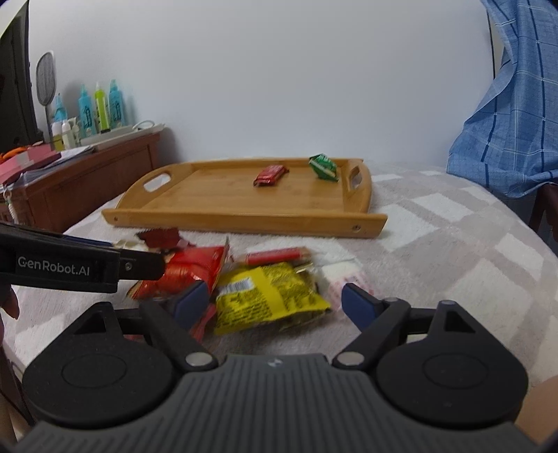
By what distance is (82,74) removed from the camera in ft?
2.44

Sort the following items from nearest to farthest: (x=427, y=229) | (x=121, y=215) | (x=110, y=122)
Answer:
(x=427, y=229) < (x=121, y=215) < (x=110, y=122)

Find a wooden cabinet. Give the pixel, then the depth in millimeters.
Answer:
(94,181), 502 millimeters

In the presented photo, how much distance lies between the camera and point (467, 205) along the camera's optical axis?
336 millimetres

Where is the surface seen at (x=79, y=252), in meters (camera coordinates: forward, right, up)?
(0.086, -0.082, -0.013)

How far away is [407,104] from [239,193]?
1.755 feet

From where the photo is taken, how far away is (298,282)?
0.18m

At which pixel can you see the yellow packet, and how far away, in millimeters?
(265,300), 163 millimeters

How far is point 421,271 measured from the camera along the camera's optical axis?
21.1cm

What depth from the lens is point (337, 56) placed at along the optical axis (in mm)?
579

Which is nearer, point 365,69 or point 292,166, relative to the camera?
point 292,166

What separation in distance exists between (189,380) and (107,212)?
14.07 inches

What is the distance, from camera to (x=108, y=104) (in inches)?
26.75

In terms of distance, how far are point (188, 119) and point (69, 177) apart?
438 millimetres

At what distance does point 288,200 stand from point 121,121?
73.2 cm

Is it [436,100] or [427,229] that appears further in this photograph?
[436,100]

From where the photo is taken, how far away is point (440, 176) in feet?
1.61

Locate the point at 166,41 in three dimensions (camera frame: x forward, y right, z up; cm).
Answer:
(64.0, -35.5, 58.3)

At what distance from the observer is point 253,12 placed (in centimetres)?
55.8
